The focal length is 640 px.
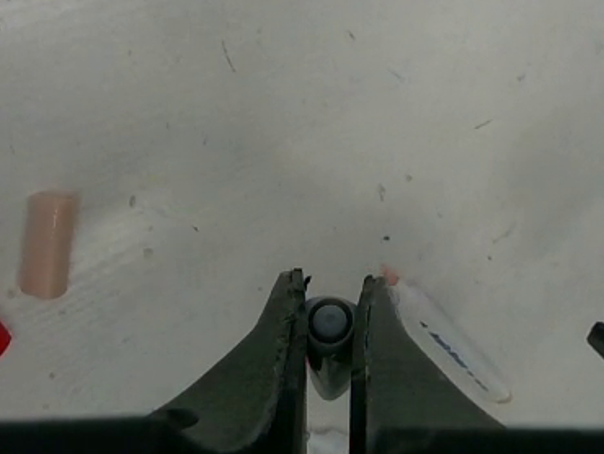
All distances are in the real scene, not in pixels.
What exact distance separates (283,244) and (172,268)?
43 mm

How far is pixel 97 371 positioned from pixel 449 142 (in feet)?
0.55

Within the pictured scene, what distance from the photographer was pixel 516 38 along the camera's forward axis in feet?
0.94

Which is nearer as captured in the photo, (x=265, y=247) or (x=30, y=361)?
(x=30, y=361)

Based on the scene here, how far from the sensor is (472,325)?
1.021 ft

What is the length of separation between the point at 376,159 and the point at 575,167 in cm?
13.2

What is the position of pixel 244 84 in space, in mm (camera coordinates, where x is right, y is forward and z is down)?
(-20, 226, -51)

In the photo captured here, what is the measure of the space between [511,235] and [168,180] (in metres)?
0.18

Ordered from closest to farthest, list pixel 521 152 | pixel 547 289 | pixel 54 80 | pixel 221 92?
pixel 54 80
pixel 221 92
pixel 521 152
pixel 547 289

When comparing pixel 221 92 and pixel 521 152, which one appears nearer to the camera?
pixel 221 92

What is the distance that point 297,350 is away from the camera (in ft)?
0.35

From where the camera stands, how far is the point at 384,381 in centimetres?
8.8

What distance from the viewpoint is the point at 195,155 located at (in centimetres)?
22.4

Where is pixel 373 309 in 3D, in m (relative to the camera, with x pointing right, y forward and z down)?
(0.013, 0.119, 0.015)

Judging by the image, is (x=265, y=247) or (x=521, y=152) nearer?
(x=265, y=247)

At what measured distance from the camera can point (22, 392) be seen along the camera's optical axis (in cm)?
21.5

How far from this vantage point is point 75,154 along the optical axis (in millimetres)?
206

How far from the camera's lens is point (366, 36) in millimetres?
245

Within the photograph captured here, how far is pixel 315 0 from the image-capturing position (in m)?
0.23

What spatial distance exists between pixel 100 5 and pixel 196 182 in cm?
6.4

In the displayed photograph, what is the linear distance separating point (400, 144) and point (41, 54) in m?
0.14

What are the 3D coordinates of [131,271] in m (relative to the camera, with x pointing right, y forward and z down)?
(-0.056, 0.223, 0.014)

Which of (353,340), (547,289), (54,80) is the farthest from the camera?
(547,289)
